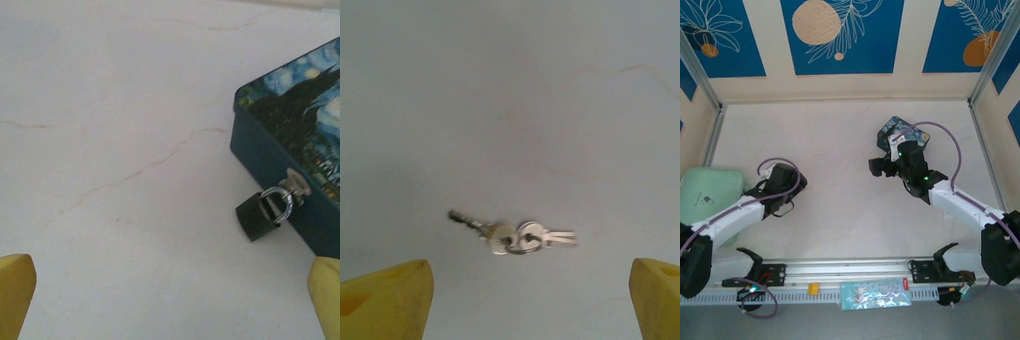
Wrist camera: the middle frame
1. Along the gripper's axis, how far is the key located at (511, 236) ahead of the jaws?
5.3 cm
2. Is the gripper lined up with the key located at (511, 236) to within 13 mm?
No
